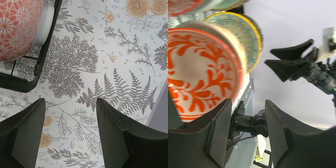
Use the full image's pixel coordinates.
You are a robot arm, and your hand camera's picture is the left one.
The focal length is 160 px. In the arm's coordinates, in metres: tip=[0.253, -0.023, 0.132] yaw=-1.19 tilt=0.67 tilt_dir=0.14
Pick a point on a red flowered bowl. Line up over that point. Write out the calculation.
Red flowered bowl: pixel (10, 18)
Where the gripper would land: (58, 76)
Offset right in the picture ~ -0.047 m
Offset up in the picture ~ 0.073 m
Picture right, in the arm's axes = (cos(yaw), sin(yaw)) = (cos(-1.19), sin(-1.19)) = (0.372, -0.928)
Picture up, in the arm's axes = (-sin(yaw), cos(yaw)) = (0.928, 0.372)
Move = offset right * picture right + offset up * picture up = -0.047 * (0.372, -0.928) + 0.073 * (0.928, 0.372) = (0.050, 0.071) m
Target = tip + move = (0.253, -0.023) + (0.050, 0.071) = (0.303, 0.048) m
Length of the move = sqrt(0.050**2 + 0.071**2) = 0.087 m
Lined up before the move (within 0.02 m)? 0.087 >= 0.02, so no
